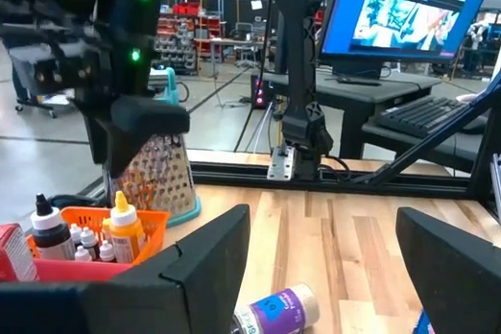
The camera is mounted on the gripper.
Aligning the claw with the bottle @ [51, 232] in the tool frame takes 0.30 m to the left and 0.14 m down.
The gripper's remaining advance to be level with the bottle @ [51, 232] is 0.21 m.
